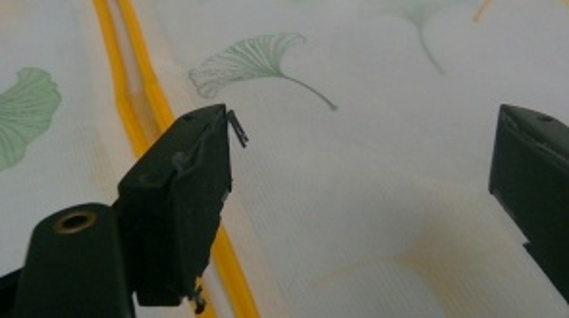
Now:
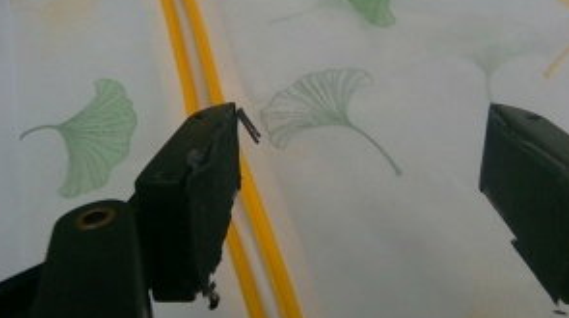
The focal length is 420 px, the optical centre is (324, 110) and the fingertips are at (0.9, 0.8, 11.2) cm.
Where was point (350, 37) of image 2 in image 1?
[280, 7]
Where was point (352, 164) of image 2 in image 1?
[286, 110]
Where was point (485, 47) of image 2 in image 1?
[413, 4]
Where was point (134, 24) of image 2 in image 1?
[62, 18]
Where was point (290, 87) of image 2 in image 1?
[221, 51]
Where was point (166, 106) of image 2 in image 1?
[93, 84]
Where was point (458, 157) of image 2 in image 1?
[396, 95]
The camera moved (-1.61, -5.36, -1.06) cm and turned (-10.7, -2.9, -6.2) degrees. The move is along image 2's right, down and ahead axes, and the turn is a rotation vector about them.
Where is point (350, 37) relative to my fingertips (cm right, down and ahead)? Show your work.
Same point in image 1: (280, 7)
Lens distortion: small
With the camera's turn undone = (280, 7) rotated by (10.7, 2.9, 6.2) degrees = (316, -84)
Parallax in y = -84 - 37 = -121 px
Pixels from centre = -84 - 110 = -194 px
Depth = (focal length * move down - pixels from centre * move ahead) / parallax = (420 * (-5.36) - (-194) * (-1.06)) / (-121) = (-2251.2 - 205.64) / (-121) = -2456.84 / (-121) = 20.3 cm
Right of the camera = (x - centre x) * depth / focal length = (350 - 324) * 20.3 / 420 = 1.3 cm
Down from the camera = (y - centre y) * depth / focal length = (37 - 110) * 20.3 / 420 = -3.5 cm
From the fingertips = (right, down, depth) - fingertips = (1.3, -3.5, 20.3) - (0.9, 0.8, 11.2) = (0.4, -4.3, 9.1) cm
Is that point where the fingertips would close? no
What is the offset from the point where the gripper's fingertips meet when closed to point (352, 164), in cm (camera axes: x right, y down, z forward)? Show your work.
Same point in image 1: (286, 110)
Lens distortion: small
With the camera's turn undone = (286, 110) rotated by (10.7, 2.9, 6.2) degrees = (311, 28)
Parallax in y = 28 - 164 = -136 px
Pixels from centre = 28 - 110 = -82 px
Depth = (focal length * move down - pixels from centre * move ahead) / parallax = (420 * (-5.36) - (-82) * (-1.06)) / (-136) = (-2251.2 - 86.92) / (-136) = -2338.12 / (-136) = 17.2 cm
Right of the camera = (x - centre x) * depth / focal length = (352 - 324) * 17.2 / 420 = 1.1 cm
Down from the camera = (y - centre y) * depth / focal length = (164 - 110) * 17.2 / 420 = 2.2 cm
From the fingertips = (right, down, depth) - fingertips = (1.1, 2.2, 17.2) - (0.9, 0.8, 11.2) = (0.2, 1.4, 6.0) cm
Is that point where the fingertips would close? no
